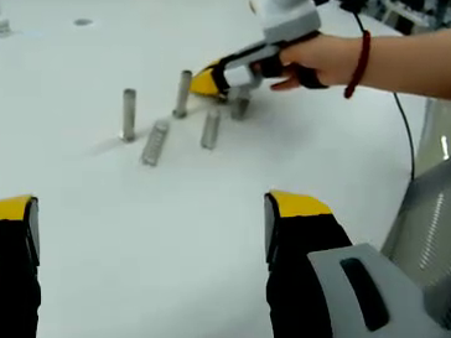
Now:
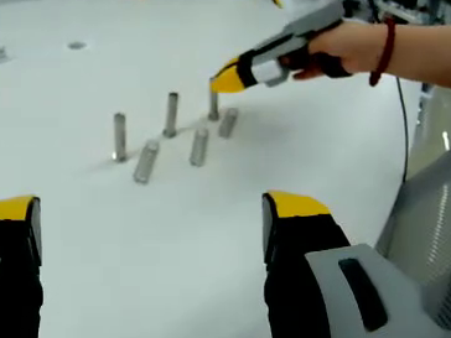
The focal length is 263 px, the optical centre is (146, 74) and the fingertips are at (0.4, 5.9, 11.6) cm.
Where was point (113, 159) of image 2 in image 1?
[120, 138]
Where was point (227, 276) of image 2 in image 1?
[228, 265]
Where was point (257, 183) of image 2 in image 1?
[268, 171]
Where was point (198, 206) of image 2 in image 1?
[208, 192]
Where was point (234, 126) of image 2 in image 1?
[247, 110]
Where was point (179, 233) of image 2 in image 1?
[187, 220]
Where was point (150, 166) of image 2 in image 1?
[159, 148]
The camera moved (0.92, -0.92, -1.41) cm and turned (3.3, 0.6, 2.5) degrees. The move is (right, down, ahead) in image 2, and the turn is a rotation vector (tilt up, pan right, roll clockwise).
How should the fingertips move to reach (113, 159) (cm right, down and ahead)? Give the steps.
Match in image 1: (120, 138)
Lens distortion: small
With the camera's turn undone = (120, 138) rotated by (-3.3, -0.6, -2.5) degrees = (120, 156)
Disparity in x = 120 - 113 = 7 px, too small to triangulate
Depth ≈ 27.6 cm
Right of the camera ≈ -3.6 cm
Down from the camera ≈ 9.3 cm
From the fingertips = (right, down, depth) - fingertips = (-3.6, 9.3, 27.6) - (0.4, 5.9, 11.6) = (-4.0, 3.4, 16.0) cm
Between the fingers? no
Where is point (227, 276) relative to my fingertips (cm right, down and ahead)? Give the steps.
Match in image 1: (228, 265)
Lens distortion: too large to triangulate
Depth ≈ 15.6 cm
Right of the camera ≈ 6.4 cm
Down from the camera ≈ 16.1 cm
From the fingertips = (right, down, depth) - fingertips = (6.4, 16.1, 15.6) - (0.4, 5.9, 11.6) = (6.0, 10.2, 4.0) cm
Between the fingers? no
